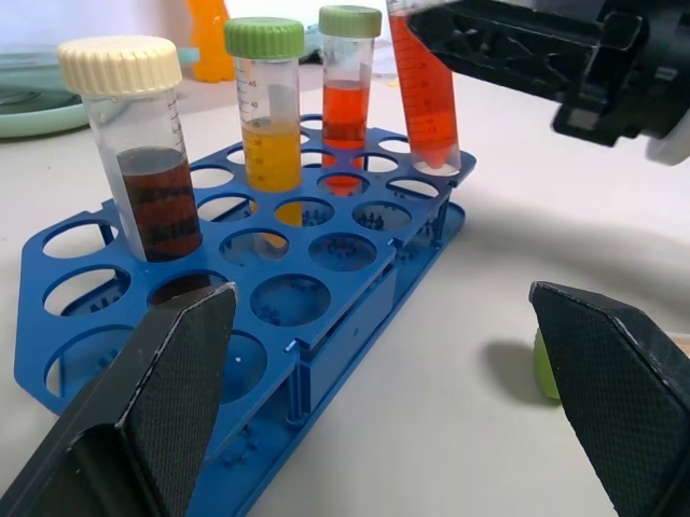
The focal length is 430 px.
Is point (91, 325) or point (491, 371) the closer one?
point (91, 325)

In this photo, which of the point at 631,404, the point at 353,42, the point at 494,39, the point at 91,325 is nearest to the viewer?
the point at 631,404

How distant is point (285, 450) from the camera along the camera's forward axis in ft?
0.483

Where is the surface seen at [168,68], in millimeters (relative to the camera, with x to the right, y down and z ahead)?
(-57, -62, 137)

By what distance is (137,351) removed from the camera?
0.065 m

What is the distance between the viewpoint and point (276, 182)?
0.216 m

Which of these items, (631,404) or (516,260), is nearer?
(631,404)

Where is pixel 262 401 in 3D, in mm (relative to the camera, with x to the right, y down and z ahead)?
(-23, 40, 120)

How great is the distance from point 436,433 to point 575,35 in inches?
6.20

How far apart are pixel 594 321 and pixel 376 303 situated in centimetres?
10.8

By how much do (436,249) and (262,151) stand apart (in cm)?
11.4

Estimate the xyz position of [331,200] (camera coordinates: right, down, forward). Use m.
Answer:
(-0.006, -0.029, 0.212)

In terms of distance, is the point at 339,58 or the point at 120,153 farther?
the point at 339,58

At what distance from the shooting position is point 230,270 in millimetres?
164

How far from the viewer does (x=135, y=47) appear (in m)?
0.132

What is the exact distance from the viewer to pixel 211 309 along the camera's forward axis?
86 millimetres

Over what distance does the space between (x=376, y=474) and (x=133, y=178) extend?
13.3cm

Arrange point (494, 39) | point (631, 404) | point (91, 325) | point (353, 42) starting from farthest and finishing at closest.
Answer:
point (353, 42)
point (494, 39)
point (91, 325)
point (631, 404)

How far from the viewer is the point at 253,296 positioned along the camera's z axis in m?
0.156

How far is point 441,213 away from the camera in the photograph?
9.63 inches

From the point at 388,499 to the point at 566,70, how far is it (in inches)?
6.75

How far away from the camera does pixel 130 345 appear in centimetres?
6.7

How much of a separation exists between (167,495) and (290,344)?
0.236ft
